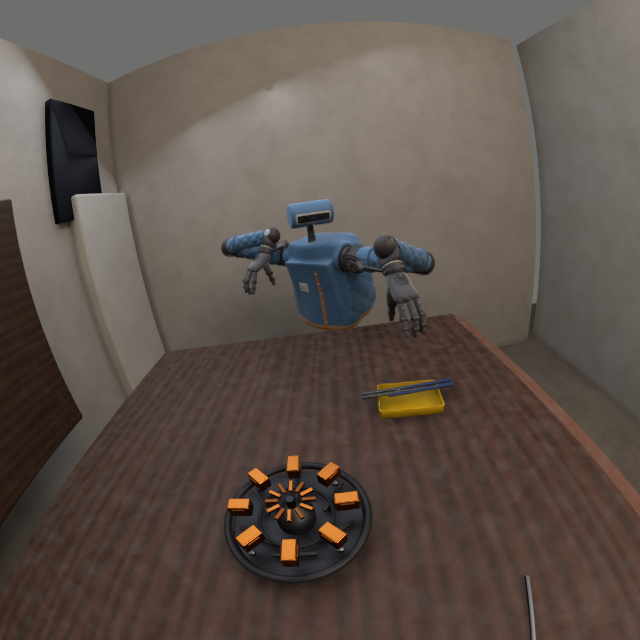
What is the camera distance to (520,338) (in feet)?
7.749

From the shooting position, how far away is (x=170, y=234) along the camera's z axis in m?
1.971

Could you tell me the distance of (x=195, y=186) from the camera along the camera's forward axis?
185.8 centimetres

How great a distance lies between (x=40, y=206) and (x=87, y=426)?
1.261m

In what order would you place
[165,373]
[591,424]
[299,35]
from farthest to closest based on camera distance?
[299,35] → [591,424] → [165,373]

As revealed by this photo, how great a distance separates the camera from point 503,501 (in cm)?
46.5

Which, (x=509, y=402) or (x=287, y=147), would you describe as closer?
(x=509, y=402)

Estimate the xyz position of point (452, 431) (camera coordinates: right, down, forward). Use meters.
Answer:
(0.337, 0.283, 0.692)

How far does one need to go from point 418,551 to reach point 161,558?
1.648ft

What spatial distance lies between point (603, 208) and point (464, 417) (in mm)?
1891

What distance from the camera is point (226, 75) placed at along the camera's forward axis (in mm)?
1566

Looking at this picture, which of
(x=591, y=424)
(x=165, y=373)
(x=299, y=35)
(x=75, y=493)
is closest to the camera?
(x=75, y=493)

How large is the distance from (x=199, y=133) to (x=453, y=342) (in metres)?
2.016

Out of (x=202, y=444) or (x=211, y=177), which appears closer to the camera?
(x=202, y=444)

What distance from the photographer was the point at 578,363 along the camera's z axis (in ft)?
5.873

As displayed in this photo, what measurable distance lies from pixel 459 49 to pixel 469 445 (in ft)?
8.442

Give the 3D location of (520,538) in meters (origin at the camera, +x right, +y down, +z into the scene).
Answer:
(0.371, 0.404, 0.375)

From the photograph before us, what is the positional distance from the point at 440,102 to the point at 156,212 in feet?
7.185

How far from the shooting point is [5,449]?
19.57 inches

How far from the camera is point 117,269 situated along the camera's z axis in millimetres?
1715

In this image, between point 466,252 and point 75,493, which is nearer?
point 75,493

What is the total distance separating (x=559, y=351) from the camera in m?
2.034

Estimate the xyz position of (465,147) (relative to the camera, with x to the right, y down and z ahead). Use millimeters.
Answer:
(1049, -1243, 1787)
